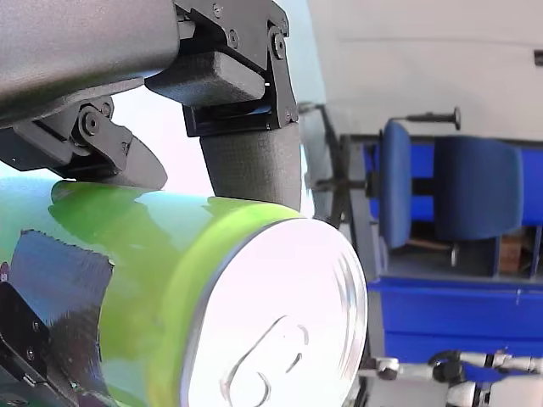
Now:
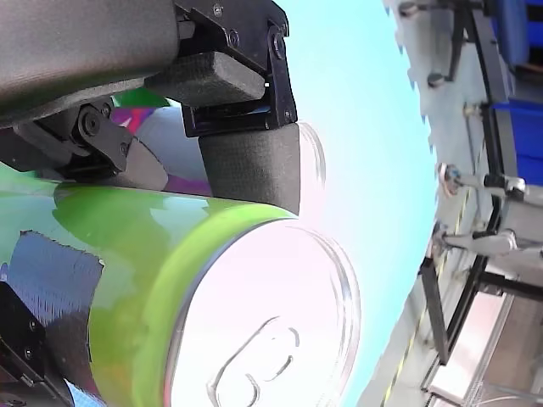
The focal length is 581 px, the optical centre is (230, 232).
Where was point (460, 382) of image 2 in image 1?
out of view
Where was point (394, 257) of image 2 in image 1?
out of view
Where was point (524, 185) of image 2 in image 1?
[398, 364]
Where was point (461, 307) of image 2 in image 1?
out of view
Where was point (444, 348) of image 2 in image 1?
out of view
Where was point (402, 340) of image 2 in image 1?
out of view
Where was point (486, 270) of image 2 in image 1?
out of view
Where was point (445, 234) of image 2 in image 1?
out of view
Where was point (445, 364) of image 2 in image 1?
out of view
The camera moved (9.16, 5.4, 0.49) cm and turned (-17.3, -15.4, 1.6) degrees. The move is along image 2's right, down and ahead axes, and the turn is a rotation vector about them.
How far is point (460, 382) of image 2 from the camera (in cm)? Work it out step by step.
Same point in image 1: out of view, so can't triangulate
Depth ≈ 261.6 cm
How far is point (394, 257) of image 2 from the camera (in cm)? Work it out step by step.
Same point in image 1: out of view, so can't triangulate
Depth ≈ 70.0 cm
